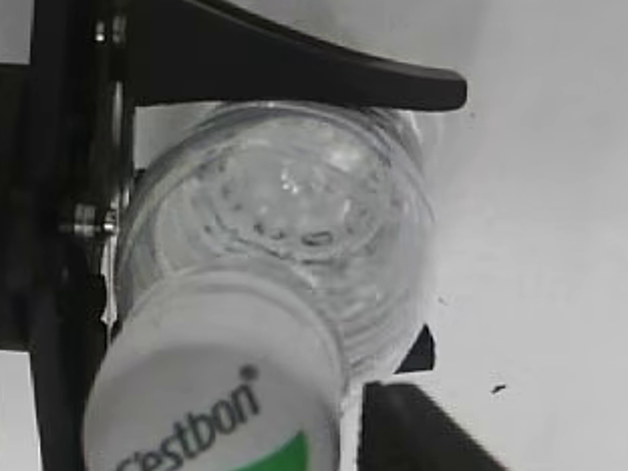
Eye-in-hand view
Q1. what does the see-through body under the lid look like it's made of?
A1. clear plastic

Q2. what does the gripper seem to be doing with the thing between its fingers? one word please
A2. grasping

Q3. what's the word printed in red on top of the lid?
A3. the printing on the lid isn't red, it's dark lettering that looks like "c'estbon".

Q4. Could you figure out which of the cap near (214, 437) and the surface at (365, 252) is farther away? Answer in a sentence.
A4. Of the cap near (214, 437) and the surface at (365, 252), the one farther from the camera is the surface at (365, 252).

Q5. What is the depth value of the surface at (294, 37)? (in cm) Answer in a sentence.
A5. Relative to the camera, the surface at (294, 37) sits at a depth of 20.3 cm.

